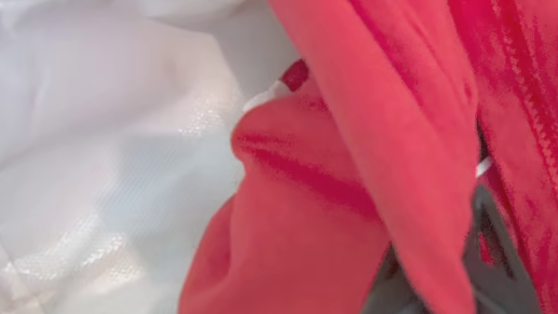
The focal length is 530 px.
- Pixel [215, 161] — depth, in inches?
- about 7.9 inches
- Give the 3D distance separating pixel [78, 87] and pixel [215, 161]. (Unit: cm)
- about 5.5 centimeters
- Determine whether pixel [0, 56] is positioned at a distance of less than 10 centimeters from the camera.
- no
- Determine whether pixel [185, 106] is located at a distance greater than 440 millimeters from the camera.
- no
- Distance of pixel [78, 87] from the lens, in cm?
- about 16.1 centimeters
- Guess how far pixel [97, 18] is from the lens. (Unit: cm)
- about 15.1 centimeters
